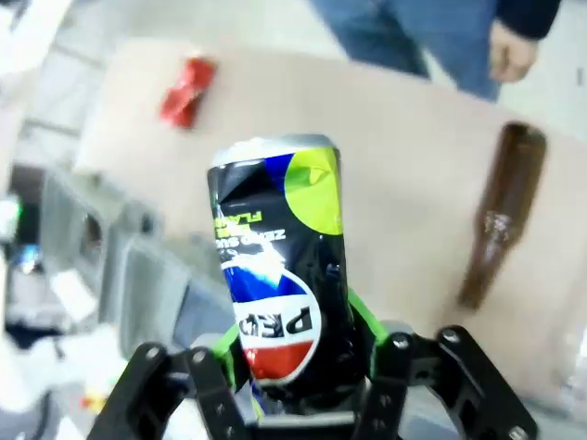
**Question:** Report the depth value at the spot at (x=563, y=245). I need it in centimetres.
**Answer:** About 26.8 centimetres

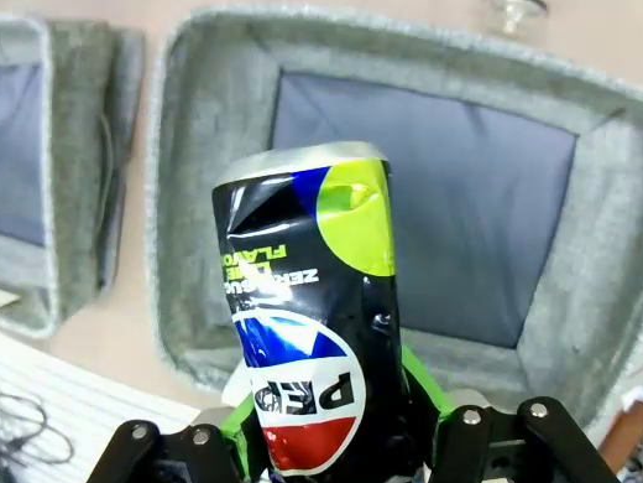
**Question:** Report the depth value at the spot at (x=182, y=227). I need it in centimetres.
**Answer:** About 27.7 centimetres

